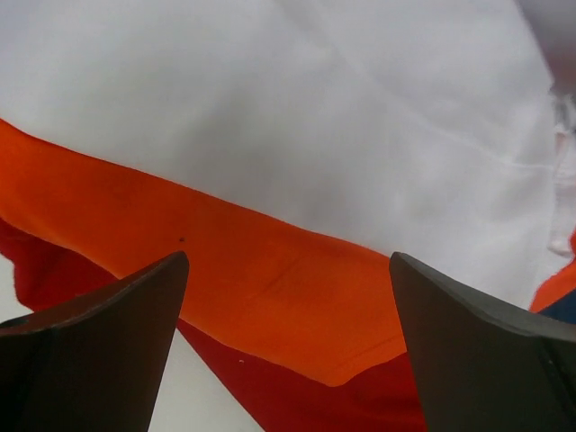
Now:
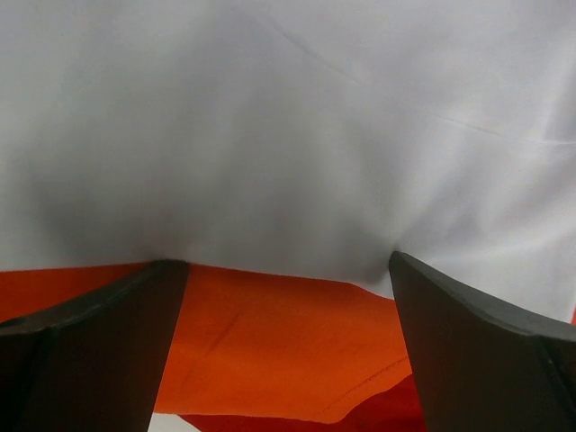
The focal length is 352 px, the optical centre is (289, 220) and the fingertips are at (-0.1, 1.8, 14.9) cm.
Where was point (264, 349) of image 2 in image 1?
[297, 301]
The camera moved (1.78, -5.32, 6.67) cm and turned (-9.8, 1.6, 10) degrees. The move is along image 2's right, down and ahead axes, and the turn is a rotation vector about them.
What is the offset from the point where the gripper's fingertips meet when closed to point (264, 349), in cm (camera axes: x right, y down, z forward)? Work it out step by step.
In image 1: (297, 301)
Lens distortion: small
With the camera's turn undone = (297, 301) rotated by (9.8, -1.6, -10) degrees = (296, 238)
Disparity in y = 238 - 349 = -111 px
Pixels from centre = 238 - 220 = 18 px
Depth = (focal length · move down - pixels from centre · move ahead) / disparity = (352 · (-5.32) - 18 · 6.67) / (-111) = (-1872.64 - 120.06) / (-111) = -1992.7 / (-111) = 18.0 cm
Right of the camera = (x - centre x) · depth / focal length = (264 - 289) · 18.0 / 352 = -1.3 cm
Down from the camera = (y - centre y) · depth / focal length = (349 - 220) · 18.0 / 352 = 6.6 cm
From the fingertips = (right, down, depth) - fingertips = (-1.3, 6.6, 18.0) - (-0.1, 1.8, 14.9) = (-1.2, 4.8, 3.1) cm
Would the fingertips close on that exact spot? no
